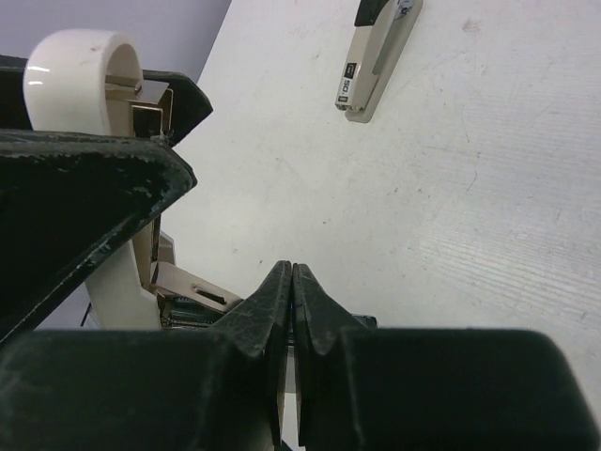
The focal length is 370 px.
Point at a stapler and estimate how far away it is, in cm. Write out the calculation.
Location: (385, 23)
Edge pixels: (350, 44), (396, 65)
Apparent span = √((396 - 350)² + (65 - 44)²) = 51 px
Actual span ≈ 5.6 cm
Distance = focal length × actual span / apparent span = 370 × 5.6 / 51 = 40.6 cm
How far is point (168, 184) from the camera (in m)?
0.077
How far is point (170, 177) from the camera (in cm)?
7.7
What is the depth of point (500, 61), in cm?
32.0
